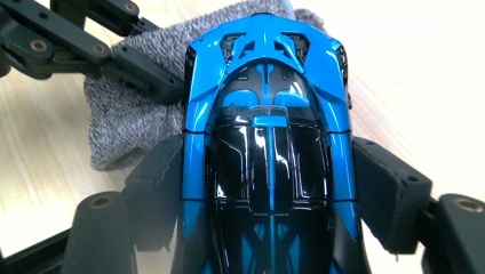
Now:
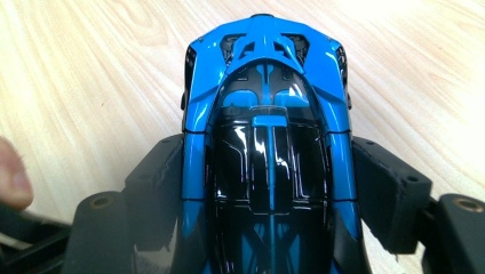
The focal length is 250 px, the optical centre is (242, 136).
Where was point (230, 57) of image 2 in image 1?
moved
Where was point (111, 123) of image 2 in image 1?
hidden
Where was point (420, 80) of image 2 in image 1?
[411, 46]
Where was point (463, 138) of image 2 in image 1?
[451, 99]
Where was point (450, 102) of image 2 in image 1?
[439, 66]
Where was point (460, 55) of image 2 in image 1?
[450, 24]
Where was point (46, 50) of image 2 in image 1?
hidden
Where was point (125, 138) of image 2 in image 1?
hidden
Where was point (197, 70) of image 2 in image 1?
moved
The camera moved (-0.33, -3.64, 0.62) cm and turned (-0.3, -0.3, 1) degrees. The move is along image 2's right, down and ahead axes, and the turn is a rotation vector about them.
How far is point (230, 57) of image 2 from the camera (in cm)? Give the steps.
Same point in image 1: it moved, so can't triangulate
Estimated depth ≈ 8.9 cm
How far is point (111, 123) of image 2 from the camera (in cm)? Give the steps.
Same point in image 1: hidden, so can't triangulate
Estimated depth ≈ 21.3 cm
